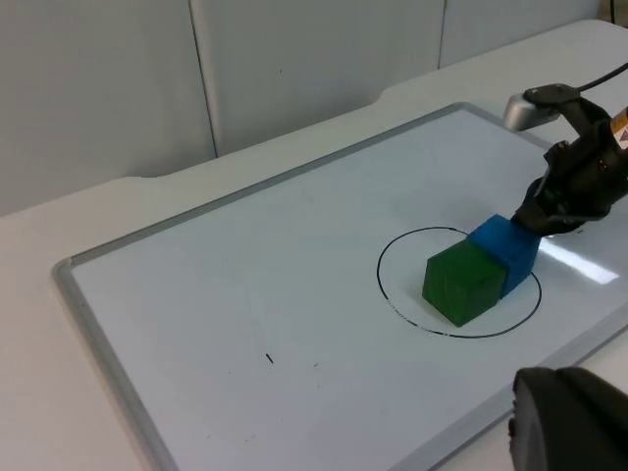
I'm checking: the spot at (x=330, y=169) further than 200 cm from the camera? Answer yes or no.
No
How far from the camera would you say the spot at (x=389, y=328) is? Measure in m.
Around 0.529 m.
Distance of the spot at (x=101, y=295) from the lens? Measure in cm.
Depth: 57.8 cm.
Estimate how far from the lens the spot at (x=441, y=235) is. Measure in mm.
It's about 626 mm away.
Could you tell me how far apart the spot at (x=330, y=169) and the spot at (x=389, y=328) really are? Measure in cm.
That's roughly 26.6 cm.
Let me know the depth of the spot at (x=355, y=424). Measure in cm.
45.8 cm, roughly.
